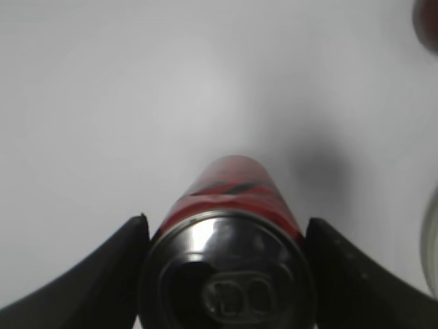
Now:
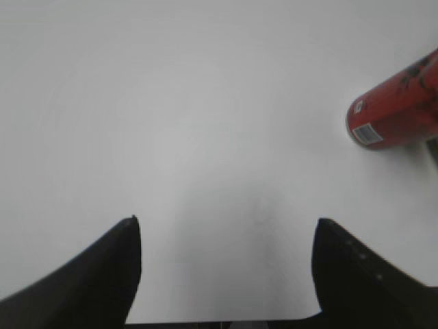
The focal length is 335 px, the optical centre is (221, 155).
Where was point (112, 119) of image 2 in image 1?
out of view
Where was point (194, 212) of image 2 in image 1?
out of view
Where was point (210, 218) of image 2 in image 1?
out of view
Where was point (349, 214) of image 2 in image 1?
out of view
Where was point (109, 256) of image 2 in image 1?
on the gripper
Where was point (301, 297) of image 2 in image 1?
out of view
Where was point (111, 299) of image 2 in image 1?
on the gripper
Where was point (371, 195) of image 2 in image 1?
out of view
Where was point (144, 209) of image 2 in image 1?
out of view
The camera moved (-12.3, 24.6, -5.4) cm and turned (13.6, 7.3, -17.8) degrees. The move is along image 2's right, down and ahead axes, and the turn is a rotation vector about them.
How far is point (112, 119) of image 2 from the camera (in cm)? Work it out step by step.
Same point in image 1: out of view, so can't triangulate
Depth by eye: about 31.1 cm
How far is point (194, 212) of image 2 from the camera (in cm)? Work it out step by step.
Same point in image 1: out of view, so can't triangulate
Depth by eye: about 29.8 cm
